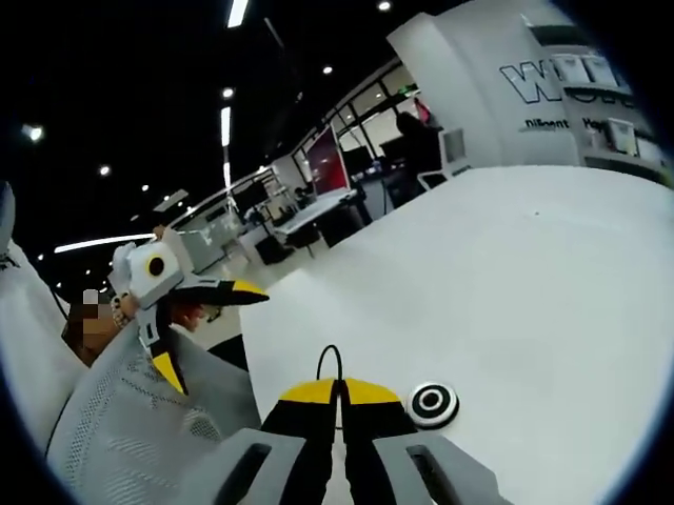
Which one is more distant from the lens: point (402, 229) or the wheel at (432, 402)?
point (402, 229)

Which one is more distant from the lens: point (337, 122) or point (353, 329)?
point (337, 122)

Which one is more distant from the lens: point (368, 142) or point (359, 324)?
point (368, 142)

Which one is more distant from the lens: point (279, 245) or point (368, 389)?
point (279, 245)

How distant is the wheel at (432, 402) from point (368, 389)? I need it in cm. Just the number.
9.4

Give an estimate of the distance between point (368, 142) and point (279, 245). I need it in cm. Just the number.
236.2

